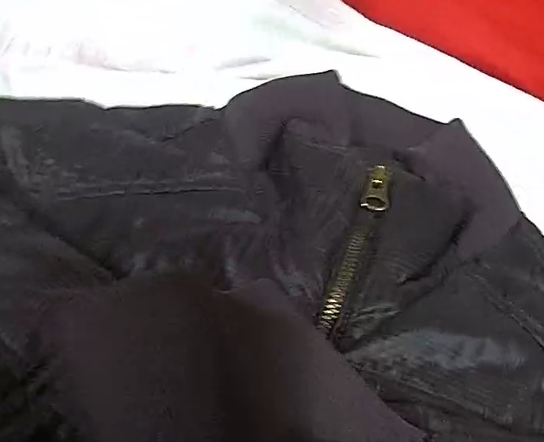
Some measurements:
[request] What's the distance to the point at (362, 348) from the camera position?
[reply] about 7 inches
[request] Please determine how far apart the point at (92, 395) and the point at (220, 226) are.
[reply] about 4 inches
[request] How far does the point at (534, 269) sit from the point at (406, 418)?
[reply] about 5 inches
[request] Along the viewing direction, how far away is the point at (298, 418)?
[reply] about 5 inches
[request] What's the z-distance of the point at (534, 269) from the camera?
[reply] about 9 inches
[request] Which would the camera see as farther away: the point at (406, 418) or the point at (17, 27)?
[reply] the point at (17, 27)
